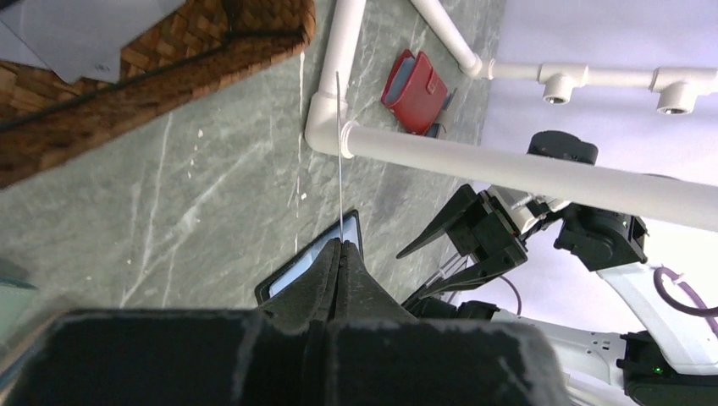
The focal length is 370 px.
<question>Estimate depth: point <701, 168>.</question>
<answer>66.5 cm</answer>
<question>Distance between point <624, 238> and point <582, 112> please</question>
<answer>45.8 cm</answer>
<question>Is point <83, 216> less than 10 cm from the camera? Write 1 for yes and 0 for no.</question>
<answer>0</answer>
